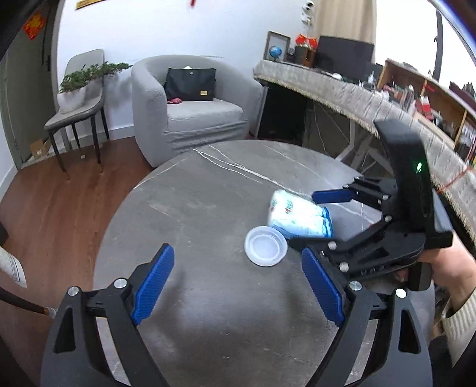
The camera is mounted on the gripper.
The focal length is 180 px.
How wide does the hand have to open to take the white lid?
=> About 1.6 in.
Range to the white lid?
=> About 6.6 in.
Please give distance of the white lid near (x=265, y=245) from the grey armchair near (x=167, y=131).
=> About 31.7 in.
